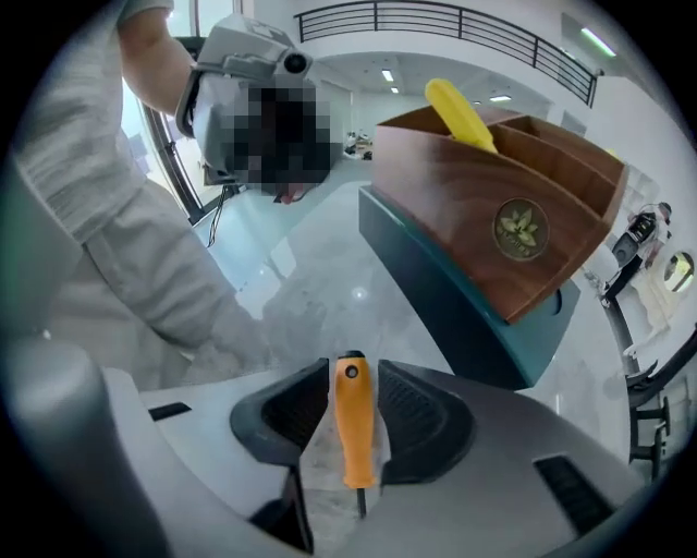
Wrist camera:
Q1. What's the 3D distance the spot at (301, 409) to the spot at (431, 354)?
A1. ~116 mm.

Q2. If I'm looking through this camera, how far away is the spot at (411, 334)?
A2. ~145 mm.

Q3. If you measured straight from the spot at (396, 266) to the spot at (280, 361) with a ruler, what would you get?
A3. ~146 mm.

Q4. Estimate the camera's range to the spot at (301, 409).
A4. ~67 mm.

Q5. How far off is the spot at (346, 280) from whoever took this picture?
A5. ~188 mm.

Q6. The spot at (431, 354) is how far from the camera?
A6. ~131 mm.

